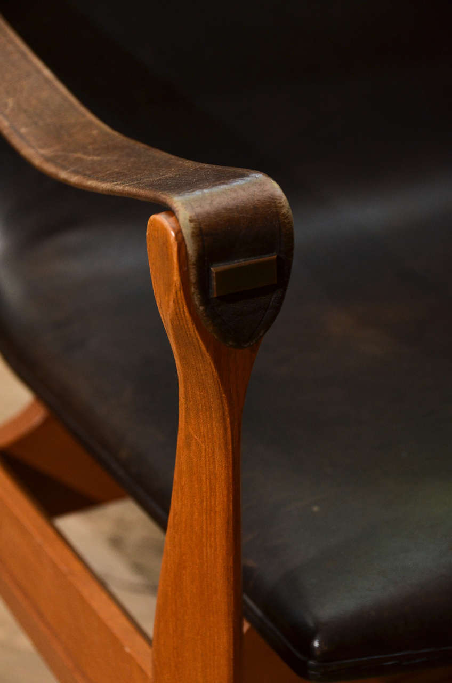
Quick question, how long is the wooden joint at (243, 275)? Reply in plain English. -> The real-world length of the wooden joint at (243, 275) comes to approximately 3.0 centimetres.
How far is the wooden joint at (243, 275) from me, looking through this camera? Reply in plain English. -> The image puts the wooden joint at (243, 275) at a depth of 55.1 centimetres.
